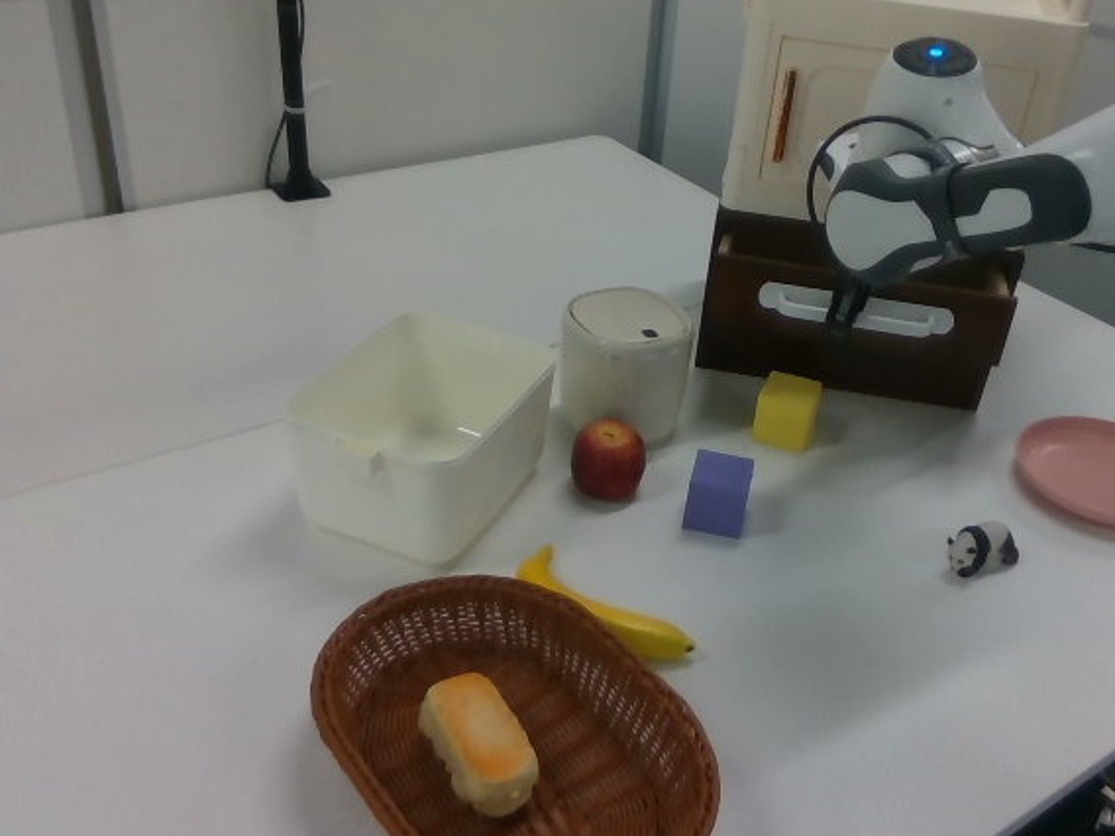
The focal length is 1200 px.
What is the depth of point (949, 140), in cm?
97.5
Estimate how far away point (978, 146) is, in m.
0.962
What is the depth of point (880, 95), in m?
1.000
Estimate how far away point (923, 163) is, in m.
0.947
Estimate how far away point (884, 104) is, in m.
0.999
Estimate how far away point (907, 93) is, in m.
0.976
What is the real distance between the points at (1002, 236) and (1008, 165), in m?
0.049
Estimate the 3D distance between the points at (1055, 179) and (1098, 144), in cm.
3.4
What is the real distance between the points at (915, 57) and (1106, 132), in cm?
24.0
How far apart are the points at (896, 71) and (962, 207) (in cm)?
18.2
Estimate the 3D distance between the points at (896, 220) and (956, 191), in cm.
6.6
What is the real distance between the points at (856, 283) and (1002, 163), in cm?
33.9
